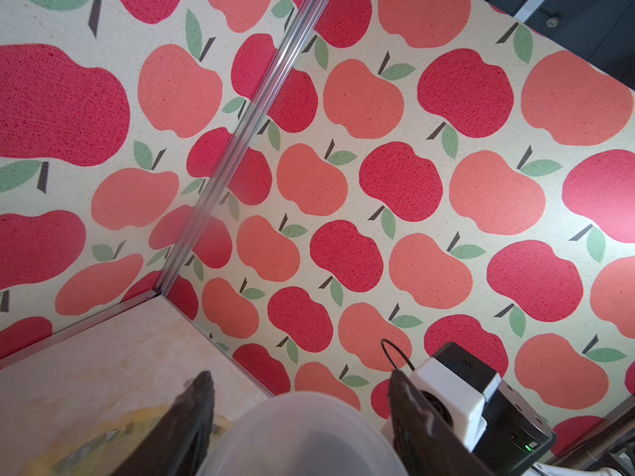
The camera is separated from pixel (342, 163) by 25 inches.
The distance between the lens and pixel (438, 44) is 22 inches.
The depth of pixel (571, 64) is 21 inches.
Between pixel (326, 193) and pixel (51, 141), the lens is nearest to pixel (51, 141).
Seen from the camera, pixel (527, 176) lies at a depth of 22 inches.
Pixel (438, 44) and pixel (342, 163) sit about 12 inches from each other.
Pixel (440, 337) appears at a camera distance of 26 inches.
